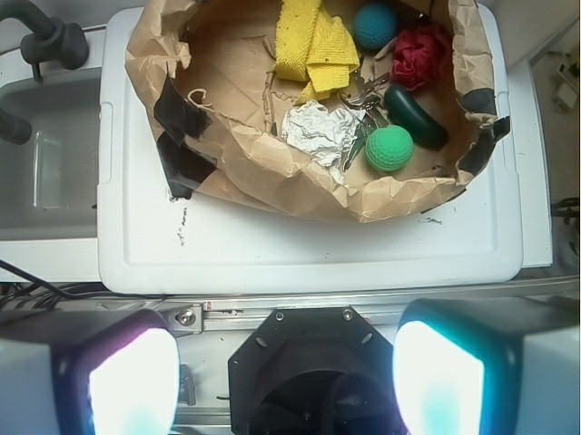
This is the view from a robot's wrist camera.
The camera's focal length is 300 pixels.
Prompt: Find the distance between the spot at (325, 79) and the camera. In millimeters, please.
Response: 266 millimeters

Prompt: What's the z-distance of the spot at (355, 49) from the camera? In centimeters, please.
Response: 26.8 centimeters

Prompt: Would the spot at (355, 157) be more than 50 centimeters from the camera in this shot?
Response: Nope

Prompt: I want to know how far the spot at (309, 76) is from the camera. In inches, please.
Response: 10.7 inches

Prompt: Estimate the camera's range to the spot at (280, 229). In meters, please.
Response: 0.296 meters

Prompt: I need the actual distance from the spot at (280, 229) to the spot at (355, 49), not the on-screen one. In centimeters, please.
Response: 18.3 centimeters

